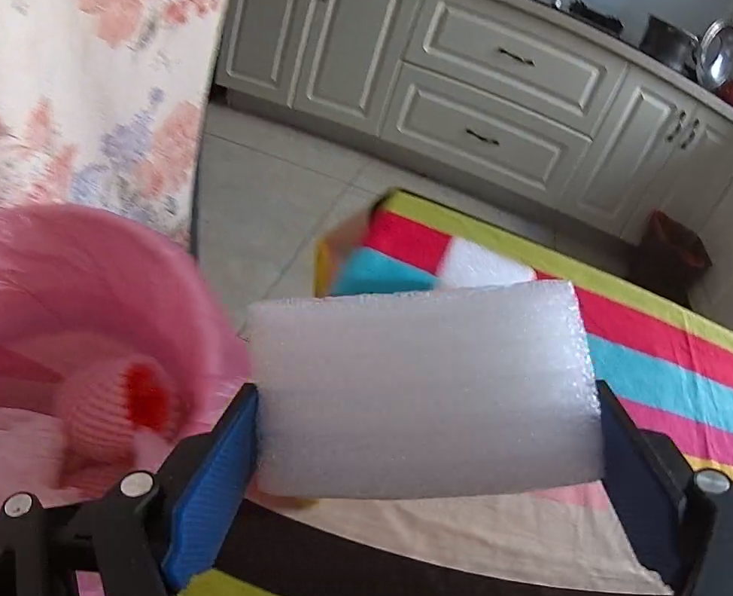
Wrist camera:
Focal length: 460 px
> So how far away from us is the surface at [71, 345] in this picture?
0.31 m.
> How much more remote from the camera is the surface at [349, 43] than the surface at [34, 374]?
1.20 m.
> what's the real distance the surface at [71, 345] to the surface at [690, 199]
1.88 m.
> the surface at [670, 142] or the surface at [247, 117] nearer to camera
The surface at [670, 142].
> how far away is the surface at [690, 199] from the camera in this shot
1.43 m.
